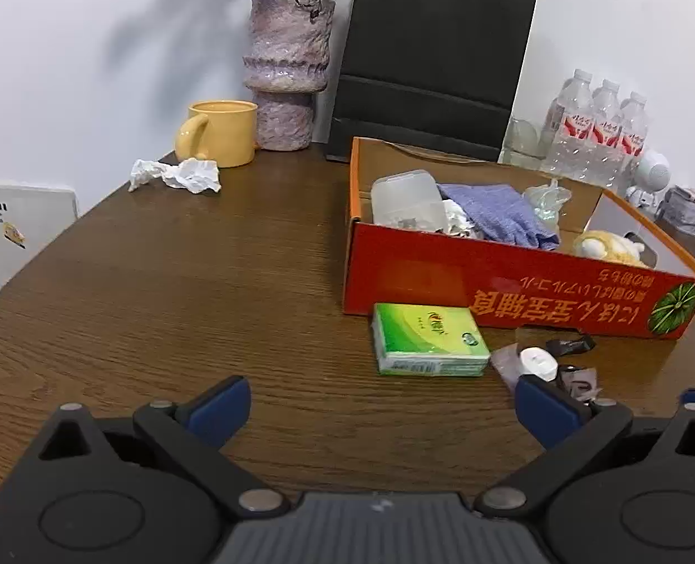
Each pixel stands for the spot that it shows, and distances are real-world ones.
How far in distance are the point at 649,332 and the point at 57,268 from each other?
20.45 inches

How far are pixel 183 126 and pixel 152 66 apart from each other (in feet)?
1.085

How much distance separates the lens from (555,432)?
10.4 centimetres

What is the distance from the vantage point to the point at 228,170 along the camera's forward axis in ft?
1.684

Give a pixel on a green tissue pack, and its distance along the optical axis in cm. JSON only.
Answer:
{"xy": [427, 341], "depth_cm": 24.5}

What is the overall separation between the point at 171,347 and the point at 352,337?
0.118 meters

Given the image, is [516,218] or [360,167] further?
[360,167]

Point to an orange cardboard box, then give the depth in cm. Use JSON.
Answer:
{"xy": [497, 288], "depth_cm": 27.3}

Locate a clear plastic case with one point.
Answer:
[405, 199]

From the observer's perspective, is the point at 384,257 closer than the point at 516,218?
Yes

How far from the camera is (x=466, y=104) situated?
1.784ft

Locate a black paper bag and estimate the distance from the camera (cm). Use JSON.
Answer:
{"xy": [430, 60], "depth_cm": 51.8}

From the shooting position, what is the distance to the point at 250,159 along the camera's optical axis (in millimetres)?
543

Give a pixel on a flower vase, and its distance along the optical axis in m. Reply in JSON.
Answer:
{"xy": [285, 71], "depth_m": 0.531}

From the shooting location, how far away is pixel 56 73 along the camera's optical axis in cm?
63.8

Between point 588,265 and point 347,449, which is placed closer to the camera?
point 347,449

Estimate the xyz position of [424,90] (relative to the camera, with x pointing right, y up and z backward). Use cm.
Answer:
(10.5, 27.3, -54.1)

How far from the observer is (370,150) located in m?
0.444

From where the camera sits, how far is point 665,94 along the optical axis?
577mm

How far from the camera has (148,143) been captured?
2.362ft

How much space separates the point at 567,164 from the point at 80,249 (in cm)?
72.9

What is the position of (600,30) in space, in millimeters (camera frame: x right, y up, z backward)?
(441, 453, -538)

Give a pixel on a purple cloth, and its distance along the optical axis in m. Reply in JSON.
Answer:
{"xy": [497, 213], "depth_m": 0.412}
